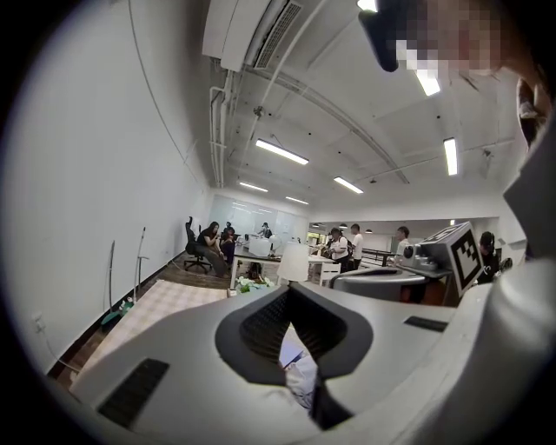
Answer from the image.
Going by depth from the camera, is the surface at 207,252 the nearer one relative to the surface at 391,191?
yes
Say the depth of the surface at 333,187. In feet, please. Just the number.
18.6
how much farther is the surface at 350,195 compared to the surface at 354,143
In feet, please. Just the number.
8.5
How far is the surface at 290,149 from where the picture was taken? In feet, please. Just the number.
11.9
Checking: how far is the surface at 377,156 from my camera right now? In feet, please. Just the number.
9.7
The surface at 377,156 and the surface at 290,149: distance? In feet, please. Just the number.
8.1
